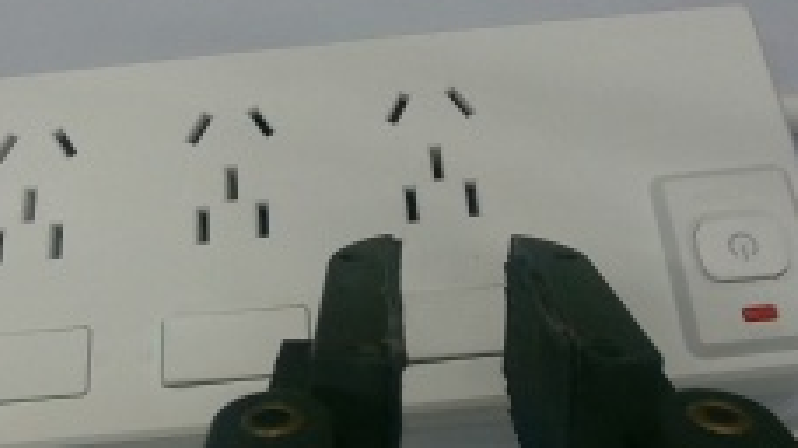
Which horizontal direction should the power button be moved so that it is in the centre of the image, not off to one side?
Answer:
Left.
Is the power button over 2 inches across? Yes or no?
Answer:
No.
